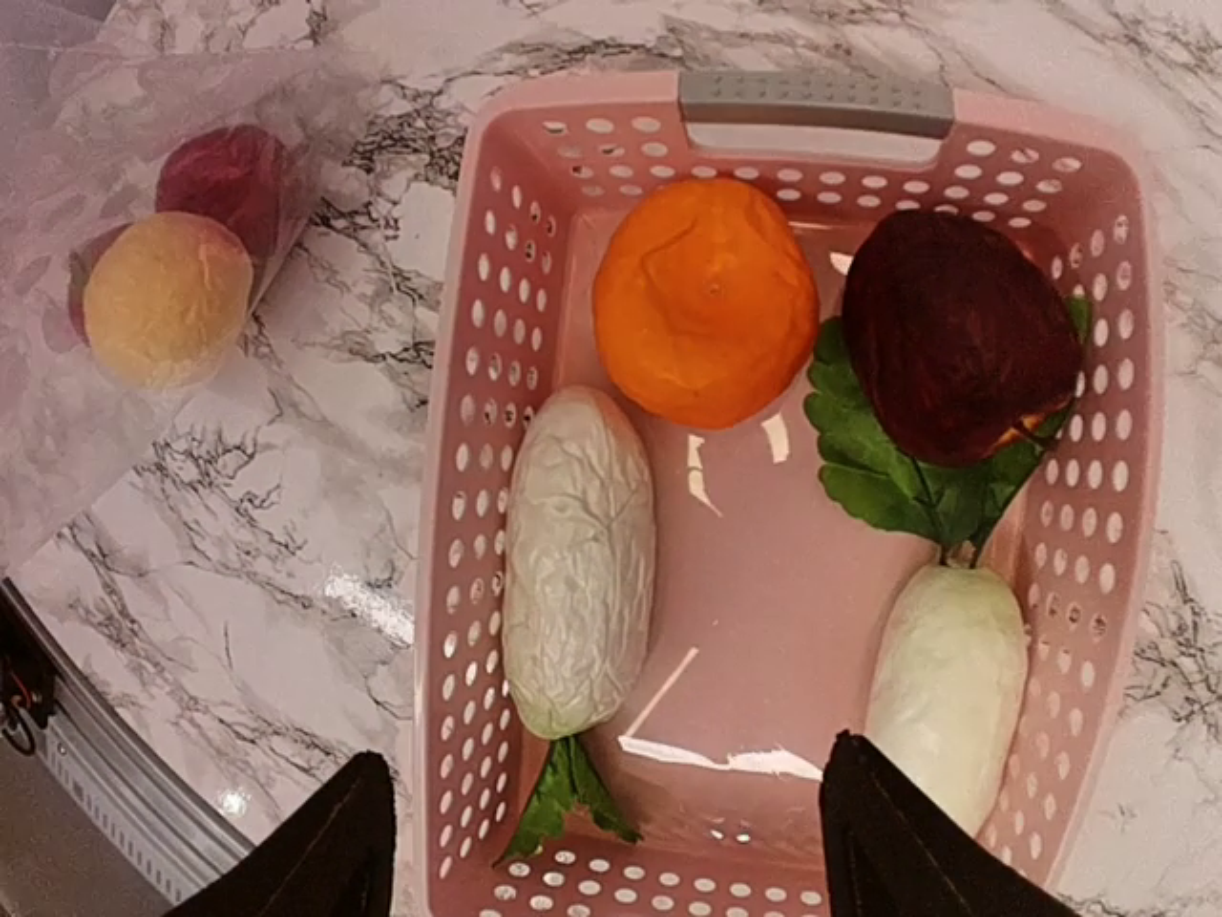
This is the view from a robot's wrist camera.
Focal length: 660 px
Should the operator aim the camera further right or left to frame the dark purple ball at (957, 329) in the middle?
right
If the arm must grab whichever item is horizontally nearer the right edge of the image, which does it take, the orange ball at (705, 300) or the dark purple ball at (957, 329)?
the dark purple ball
